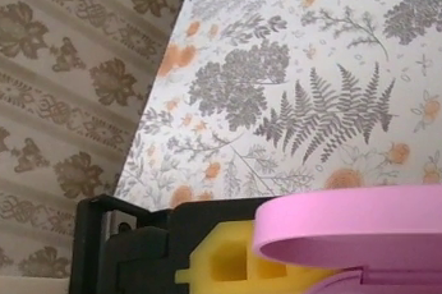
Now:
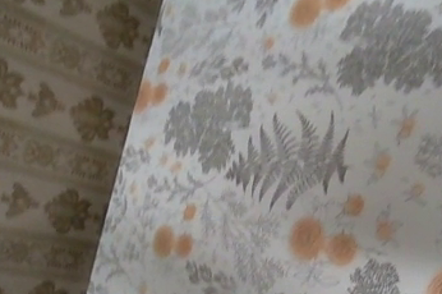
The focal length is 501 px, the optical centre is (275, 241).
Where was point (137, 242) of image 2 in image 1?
[152, 203]
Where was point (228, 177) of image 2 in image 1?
[257, 133]
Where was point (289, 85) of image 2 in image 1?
[330, 38]
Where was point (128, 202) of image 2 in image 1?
[144, 165]
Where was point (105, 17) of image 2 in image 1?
out of view
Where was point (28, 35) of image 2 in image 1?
out of view
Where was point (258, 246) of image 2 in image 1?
hidden
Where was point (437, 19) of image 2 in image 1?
out of view
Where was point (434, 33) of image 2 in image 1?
out of view
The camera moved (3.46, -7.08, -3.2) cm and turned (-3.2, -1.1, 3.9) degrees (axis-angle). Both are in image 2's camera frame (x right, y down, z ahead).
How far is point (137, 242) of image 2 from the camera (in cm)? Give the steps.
Match in image 1: (152, 203)
Lens distortion: small
Without the rotation = (152, 203) rotated by (3.2, 1.1, -3.9) degrees = (158, 183)
Parallax in y = 183 - 242 = -59 px
Pixels from centre = 183 - 241 = -58 px
Depth = (focal length · move down - pixels from centre · move ahead) / parallax = (501 · (-7.08) - (-58) · (-3.2)) / (-59) = (-3547.08 - 185.6) / (-59) = -3732.68 / (-59) = 63.3 cm
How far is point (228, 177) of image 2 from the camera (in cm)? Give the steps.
Match in image 1: (257, 133)
Lens distortion: small
Without the rotation = (257, 133) rotated by (3.2, 1.1, -3.9) degrees = (258, 105)
Parallax in y = 105 - 177 = -72 px
Pixels from centre = 105 - 241 = -136 px
Depth = (focal length · move down - pixels from centre · move ahead) / parallax = (501 · (-7.08) - (-136) · (-3.2)) / (-72) = (-3547.08 - 435.2) / (-72) = -3982.28 / (-72) = 55.3 cm
